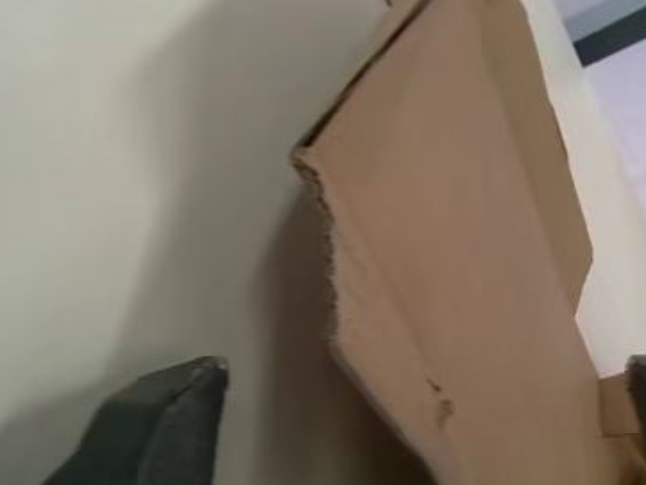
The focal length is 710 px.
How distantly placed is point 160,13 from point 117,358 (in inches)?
2.69

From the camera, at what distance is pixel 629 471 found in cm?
31.6

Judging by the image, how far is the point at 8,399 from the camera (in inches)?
3.27

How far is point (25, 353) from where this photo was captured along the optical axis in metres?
0.087

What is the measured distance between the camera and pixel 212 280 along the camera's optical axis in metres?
0.116

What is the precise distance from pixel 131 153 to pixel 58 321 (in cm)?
3.3

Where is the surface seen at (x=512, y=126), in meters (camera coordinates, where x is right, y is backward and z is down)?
(0.076, -0.281, -0.046)

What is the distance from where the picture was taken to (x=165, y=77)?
0.421ft

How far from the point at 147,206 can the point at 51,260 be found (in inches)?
0.82

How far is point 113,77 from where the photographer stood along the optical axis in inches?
4.64

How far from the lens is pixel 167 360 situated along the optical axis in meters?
0.102

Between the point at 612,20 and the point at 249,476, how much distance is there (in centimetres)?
80.1

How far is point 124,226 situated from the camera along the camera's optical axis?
4.22 inches

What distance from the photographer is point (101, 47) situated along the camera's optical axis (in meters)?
0.118

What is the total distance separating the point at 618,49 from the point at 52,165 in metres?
0.800

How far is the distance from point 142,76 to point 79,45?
12 millimetres

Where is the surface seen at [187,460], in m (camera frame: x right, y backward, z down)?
(-0.015, -0.079, 0.025)

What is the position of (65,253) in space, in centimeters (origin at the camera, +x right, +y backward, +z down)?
(-3.4, -9.7, 0.2)
